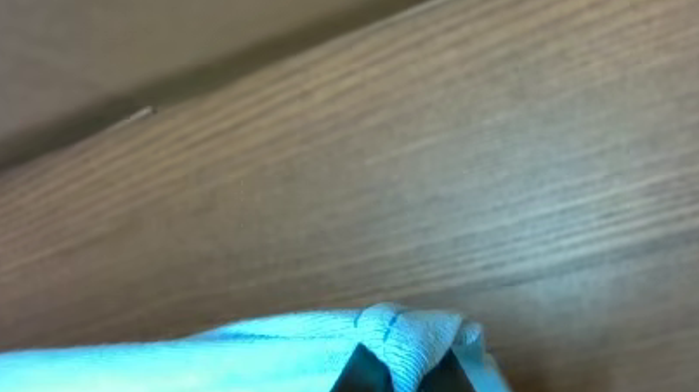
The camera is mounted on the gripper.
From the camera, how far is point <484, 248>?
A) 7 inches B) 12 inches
B

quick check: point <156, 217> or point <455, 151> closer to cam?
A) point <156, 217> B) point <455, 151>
B

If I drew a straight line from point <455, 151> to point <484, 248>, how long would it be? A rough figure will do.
2 inches.

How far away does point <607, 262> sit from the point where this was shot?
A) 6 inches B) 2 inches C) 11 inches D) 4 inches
C

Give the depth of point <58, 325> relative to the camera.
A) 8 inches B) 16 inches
B

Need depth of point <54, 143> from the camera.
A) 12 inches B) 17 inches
B

